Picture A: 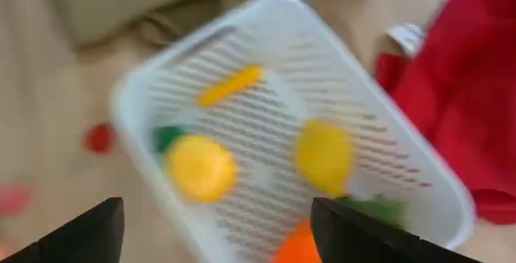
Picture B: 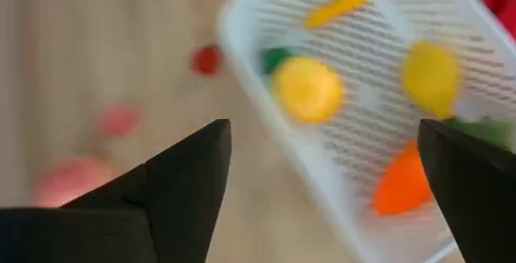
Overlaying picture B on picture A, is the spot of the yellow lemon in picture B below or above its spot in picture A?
above
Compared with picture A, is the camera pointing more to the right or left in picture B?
left
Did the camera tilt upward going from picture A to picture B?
no
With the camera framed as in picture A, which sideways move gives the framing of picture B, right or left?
left
